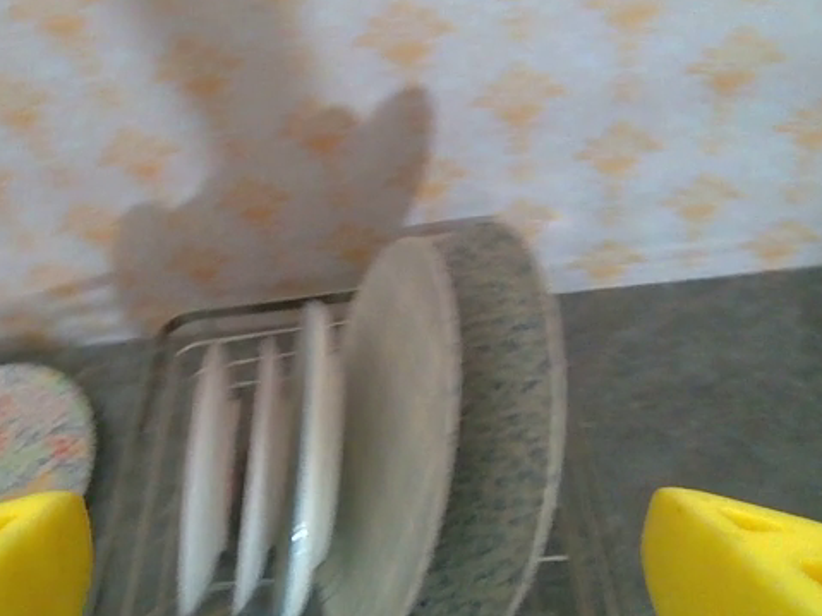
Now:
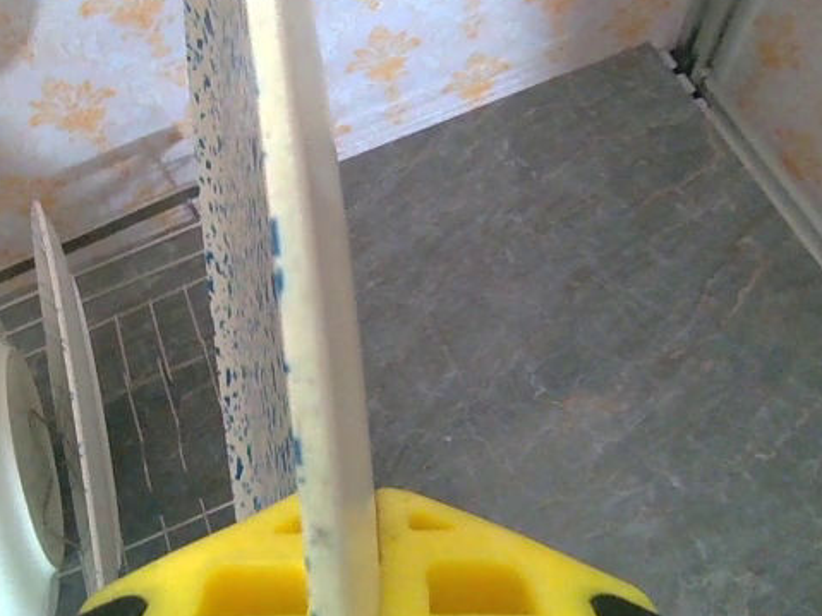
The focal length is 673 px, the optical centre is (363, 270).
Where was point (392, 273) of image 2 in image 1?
[657, 401]
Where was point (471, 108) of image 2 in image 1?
[762, 270]
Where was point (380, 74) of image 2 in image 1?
[688, 215]
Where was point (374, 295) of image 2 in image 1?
[636, 417]
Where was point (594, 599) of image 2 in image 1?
on the gripper
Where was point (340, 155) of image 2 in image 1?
[622, 281]
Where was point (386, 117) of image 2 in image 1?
[678, 257]
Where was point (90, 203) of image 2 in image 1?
hidden
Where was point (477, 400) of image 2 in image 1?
hidden
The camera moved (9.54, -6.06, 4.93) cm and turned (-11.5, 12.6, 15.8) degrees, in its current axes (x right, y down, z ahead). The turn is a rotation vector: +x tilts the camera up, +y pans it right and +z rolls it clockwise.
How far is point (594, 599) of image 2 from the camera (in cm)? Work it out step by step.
Same point in image 1: it moves with the camera, so can't triangulate
Depth ≈ 6.3 cm
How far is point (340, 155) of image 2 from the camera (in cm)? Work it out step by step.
Same point in image 1: (622, 281)
Lens distortion: small
Corrected for the turn = (622, 281) rotated by (11.5, -12.6, -15.8) degrees = (444, 99)
Parallax in x = 444 - 340 = 104 px
Pixels from centre = 444 - 363 = 81 px
Depth = (focal length · move right - pixels from centre · move ahead) / parallax = (673 · 9.54 - 81 · 4.93) / 104 = (6420.42 - 399.33) / 104 = 6021.09 / 104 = 57.9 cm
